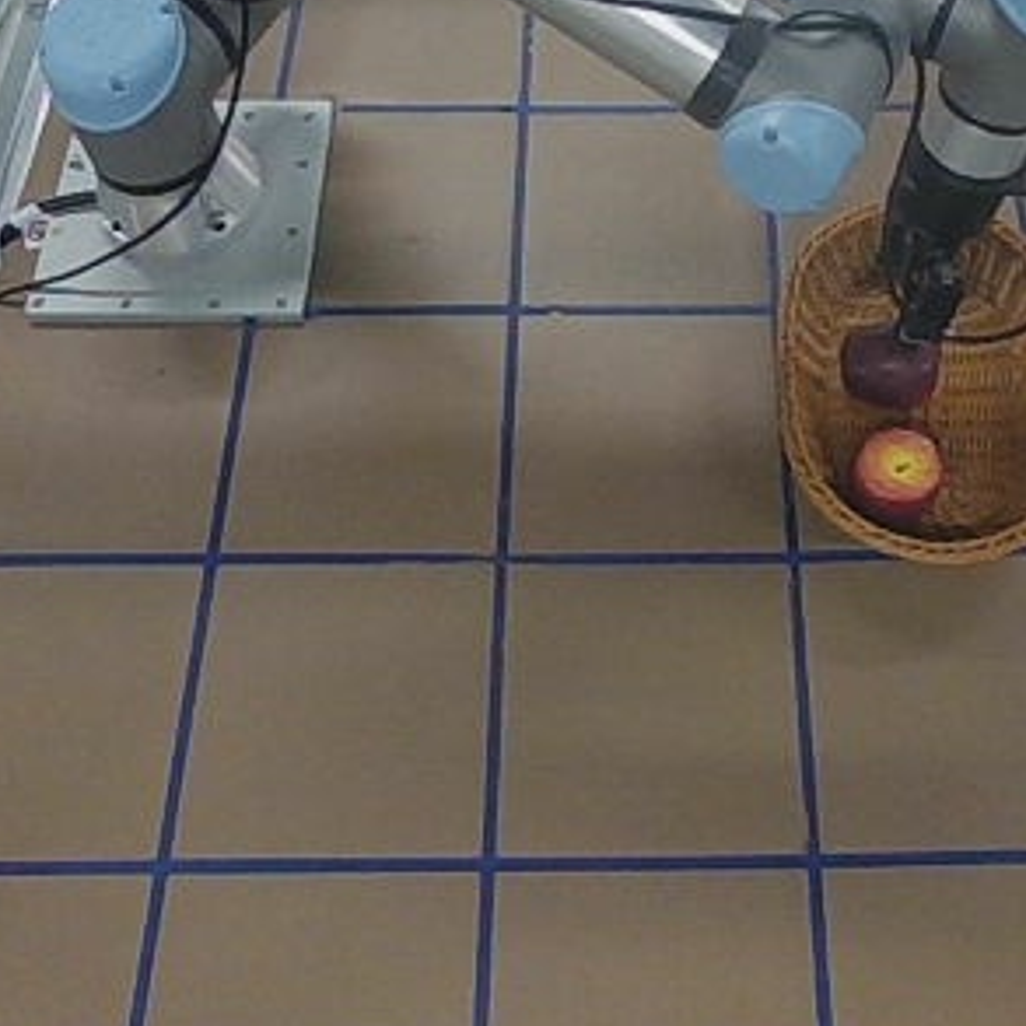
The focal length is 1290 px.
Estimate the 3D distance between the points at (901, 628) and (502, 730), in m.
0.324
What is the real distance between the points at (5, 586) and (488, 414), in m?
0.415
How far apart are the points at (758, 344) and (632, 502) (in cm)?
18.7
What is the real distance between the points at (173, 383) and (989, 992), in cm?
81.8
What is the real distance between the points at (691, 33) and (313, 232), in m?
0.591
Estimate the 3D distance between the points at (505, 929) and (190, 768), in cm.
26.9
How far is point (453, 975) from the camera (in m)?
0.908
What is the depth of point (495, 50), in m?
1.337
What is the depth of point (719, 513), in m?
1.079
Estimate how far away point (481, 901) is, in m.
0.931
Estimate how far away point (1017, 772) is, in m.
0.975
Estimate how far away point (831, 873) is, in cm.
93.7
